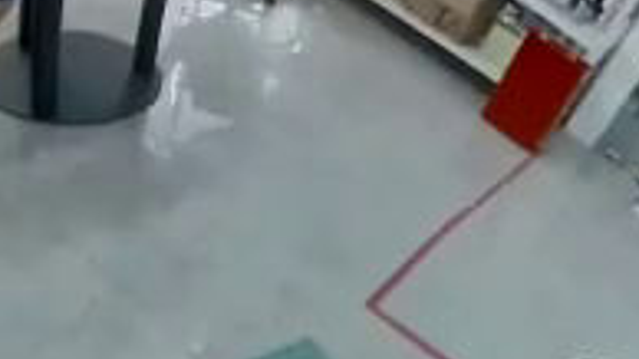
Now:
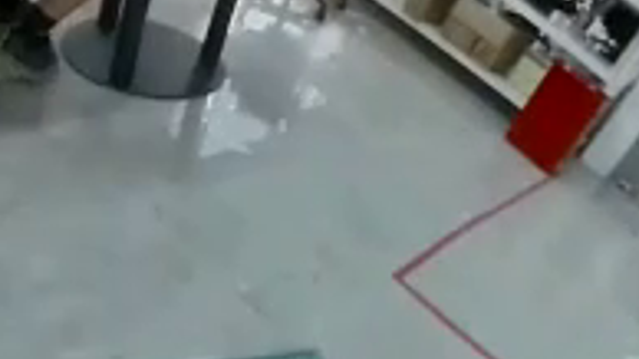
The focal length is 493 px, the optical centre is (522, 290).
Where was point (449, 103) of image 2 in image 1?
[419, 80]
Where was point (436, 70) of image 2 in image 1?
[402, 46]
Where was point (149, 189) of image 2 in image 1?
[84, 238]
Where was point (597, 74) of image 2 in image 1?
[575, 39]
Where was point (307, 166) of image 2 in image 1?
[262, 181]
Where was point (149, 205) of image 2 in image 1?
[85, 259]
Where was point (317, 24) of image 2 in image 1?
[269, 8]
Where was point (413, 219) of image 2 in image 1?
[384, 228]
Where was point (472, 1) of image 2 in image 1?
out of view
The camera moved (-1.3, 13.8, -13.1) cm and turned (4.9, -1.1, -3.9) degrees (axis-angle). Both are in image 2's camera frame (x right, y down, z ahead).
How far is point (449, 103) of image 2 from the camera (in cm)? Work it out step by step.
Match in image 1: (419, 80)
Lens distortion: too large to triangulate
Depth ≈ 231.0 cm
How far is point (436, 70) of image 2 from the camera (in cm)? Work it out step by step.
Match in image 1: (402, 46)
Lens distortion: too large to triangulate
Depth ≈ 254.1 cm
